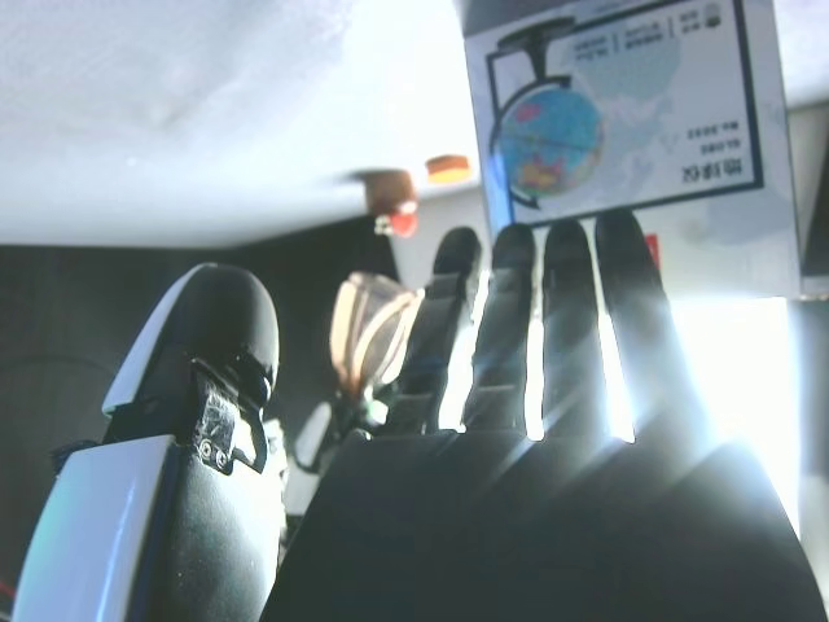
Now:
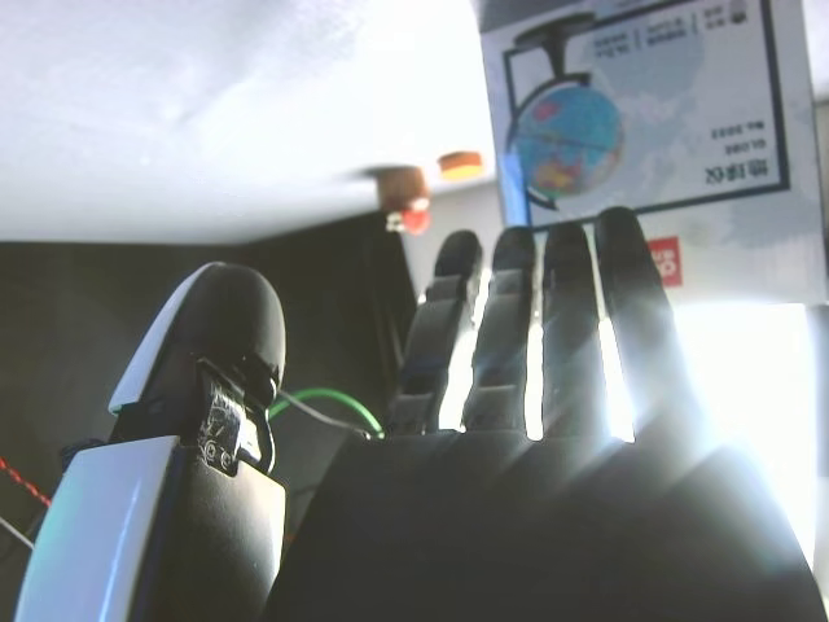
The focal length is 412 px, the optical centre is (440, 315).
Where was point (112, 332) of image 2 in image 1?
[99, 336]
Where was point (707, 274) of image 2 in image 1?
[687, 270]
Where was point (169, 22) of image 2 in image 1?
[157, 23]
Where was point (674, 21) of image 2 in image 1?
[651, 25]
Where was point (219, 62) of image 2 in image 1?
[207, 63]
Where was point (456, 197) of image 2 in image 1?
[446, 201]
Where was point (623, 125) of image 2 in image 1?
[603, 125]
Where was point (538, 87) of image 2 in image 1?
[520, 89]
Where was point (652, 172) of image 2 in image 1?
[631, 172]
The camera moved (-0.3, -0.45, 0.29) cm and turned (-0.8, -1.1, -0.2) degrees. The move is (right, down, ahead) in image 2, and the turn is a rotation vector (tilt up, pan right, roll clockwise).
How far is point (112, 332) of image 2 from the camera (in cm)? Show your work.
Match in image 1: (99, 336)
Lens distortion: too large to triangulate
Depth by eye ~ 52.0 cm
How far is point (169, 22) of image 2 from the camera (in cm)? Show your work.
Match in image 1: (157, 23)
Lens distortion: too large to triangulate
Depth by eye ~ 14.0 cm
